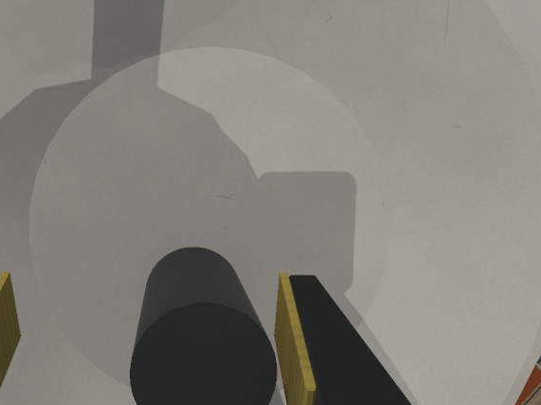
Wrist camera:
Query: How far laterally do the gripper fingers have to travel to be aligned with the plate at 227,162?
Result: Right 1.9 cm.
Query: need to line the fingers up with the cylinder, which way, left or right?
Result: Right.
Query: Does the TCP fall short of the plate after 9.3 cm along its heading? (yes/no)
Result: No.
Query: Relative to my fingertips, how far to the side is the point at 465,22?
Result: Right 7.5 cm.
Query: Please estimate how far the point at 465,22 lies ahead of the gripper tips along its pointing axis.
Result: 4.1 cm.
